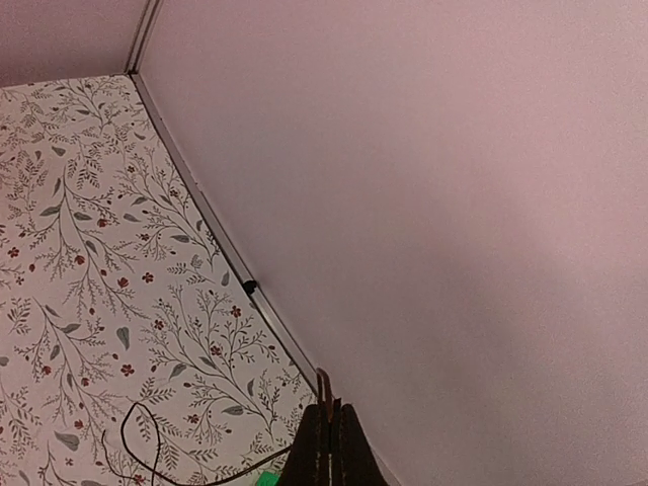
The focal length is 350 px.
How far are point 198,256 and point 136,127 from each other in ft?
1.020

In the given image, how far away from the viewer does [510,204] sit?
0.987 feet

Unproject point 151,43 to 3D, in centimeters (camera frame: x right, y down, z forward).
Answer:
(-39.3, -44.8, 62.5)

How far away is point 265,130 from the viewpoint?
1.569ft

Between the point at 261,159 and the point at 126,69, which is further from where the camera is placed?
the point at 126,69

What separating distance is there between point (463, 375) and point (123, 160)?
0.636 m

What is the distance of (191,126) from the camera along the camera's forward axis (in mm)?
594

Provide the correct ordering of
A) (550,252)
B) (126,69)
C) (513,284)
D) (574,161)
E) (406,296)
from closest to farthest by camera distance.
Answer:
(574,161) < (550,252) < (513,284) < (406,296) < (126,69)

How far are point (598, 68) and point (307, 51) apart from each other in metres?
0.334

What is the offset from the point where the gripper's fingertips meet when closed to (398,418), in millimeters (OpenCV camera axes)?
(110, 219, 379)

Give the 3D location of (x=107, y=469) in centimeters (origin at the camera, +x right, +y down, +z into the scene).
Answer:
(-25.8, 27.0, 29.0)

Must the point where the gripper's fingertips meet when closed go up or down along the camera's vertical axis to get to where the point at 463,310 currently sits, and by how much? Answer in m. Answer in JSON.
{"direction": "down", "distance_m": 0.026}

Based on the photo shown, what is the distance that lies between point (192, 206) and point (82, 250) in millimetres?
215

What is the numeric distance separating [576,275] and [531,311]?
6.3cm

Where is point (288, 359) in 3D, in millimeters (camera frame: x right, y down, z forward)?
(-59, 189, 525)

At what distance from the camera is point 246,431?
42.1 centimetres

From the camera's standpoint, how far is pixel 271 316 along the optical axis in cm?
57.1

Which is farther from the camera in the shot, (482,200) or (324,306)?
(324,306)

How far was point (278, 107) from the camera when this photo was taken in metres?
0.451

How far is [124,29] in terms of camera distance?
23.25 inches

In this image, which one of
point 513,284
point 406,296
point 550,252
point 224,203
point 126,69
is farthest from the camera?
point 126,69

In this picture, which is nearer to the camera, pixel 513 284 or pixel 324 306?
pixel 513 284

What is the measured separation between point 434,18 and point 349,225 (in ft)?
0.865

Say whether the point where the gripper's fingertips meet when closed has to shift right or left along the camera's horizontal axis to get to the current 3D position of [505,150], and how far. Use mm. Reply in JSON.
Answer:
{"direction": "right", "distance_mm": 170}

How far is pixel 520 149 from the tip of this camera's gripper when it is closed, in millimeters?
295

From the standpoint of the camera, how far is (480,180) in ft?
1.033

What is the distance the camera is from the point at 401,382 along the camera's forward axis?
1.475 ft
